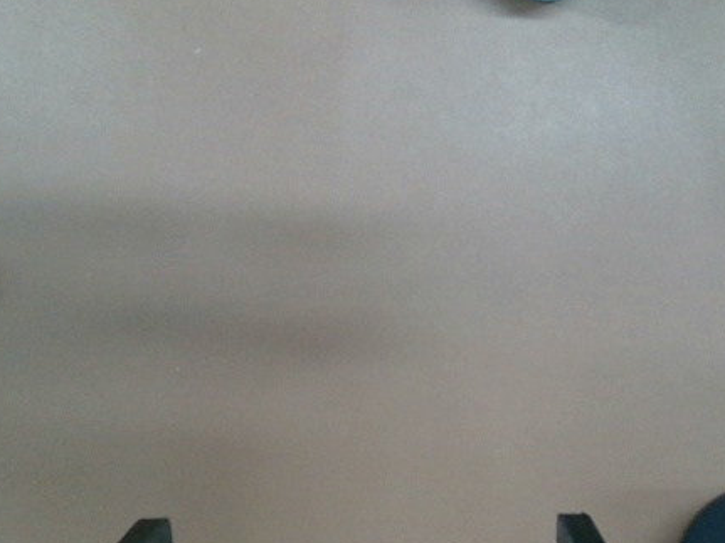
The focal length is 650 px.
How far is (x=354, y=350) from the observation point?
0.576 metres

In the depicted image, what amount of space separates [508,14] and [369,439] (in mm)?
381

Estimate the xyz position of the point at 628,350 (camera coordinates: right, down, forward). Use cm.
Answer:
(23.2, 6.9, 55.1)

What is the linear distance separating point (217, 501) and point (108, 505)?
0.349ft

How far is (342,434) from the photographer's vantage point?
593mm

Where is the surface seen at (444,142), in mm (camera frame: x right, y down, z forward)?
(68, -106, 533)

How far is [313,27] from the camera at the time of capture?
52.6cm

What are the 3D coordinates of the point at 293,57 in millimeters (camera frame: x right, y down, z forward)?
(-54, -172, 533)

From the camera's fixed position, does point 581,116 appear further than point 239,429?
No

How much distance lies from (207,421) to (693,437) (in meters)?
0.441

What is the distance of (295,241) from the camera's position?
1.843ft

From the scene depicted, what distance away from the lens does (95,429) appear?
0.616 metres

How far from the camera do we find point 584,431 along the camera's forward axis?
56.9cm

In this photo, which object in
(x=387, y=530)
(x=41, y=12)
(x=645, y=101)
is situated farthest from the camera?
(x=387, y=530)

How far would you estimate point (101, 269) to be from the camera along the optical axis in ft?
1.918

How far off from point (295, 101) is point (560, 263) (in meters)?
0.258

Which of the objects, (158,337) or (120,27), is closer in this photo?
(120,27)

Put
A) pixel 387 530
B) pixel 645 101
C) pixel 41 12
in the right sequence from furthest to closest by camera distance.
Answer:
pixel 387 530, pixel 41 12, pixel 645 101

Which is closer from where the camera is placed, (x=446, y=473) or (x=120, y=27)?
(x=120, y=27)

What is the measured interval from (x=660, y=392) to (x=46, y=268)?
0.552 meters

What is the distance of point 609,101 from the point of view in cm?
51.3

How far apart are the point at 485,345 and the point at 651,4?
1.006ft

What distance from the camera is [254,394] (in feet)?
1.947
